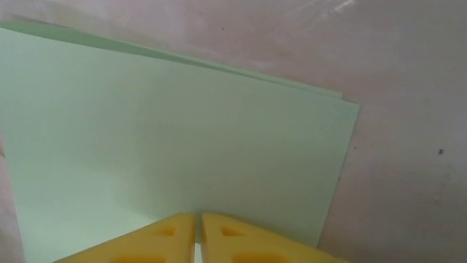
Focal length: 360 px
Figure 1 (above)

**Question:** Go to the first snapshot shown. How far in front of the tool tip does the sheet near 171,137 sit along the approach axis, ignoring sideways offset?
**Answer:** Something like 0.6cm.

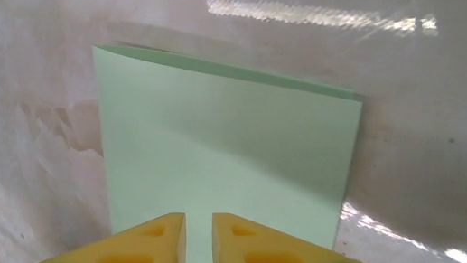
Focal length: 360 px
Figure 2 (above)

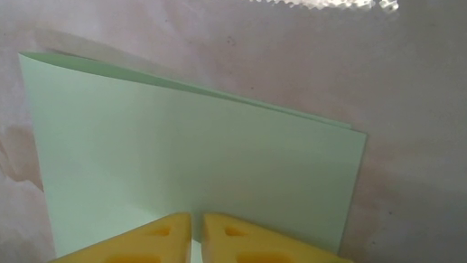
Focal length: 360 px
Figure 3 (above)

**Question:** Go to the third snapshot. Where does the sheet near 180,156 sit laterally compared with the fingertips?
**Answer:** My estimate is 0.5cm left.

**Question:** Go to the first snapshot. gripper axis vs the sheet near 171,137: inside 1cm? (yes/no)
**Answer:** no

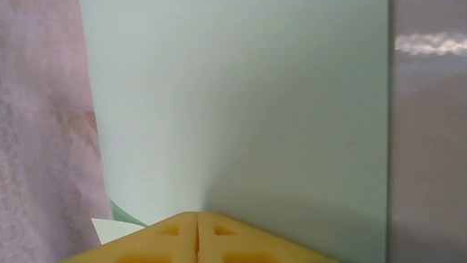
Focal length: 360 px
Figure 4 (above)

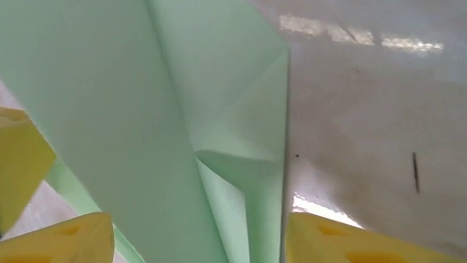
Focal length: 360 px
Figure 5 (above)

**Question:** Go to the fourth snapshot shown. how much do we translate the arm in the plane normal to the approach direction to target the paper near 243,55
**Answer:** Needs 0.9cm right and 4.6cm up to point at the paper near 243,55.

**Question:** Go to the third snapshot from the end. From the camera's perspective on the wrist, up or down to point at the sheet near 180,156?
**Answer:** The gripper should go up.

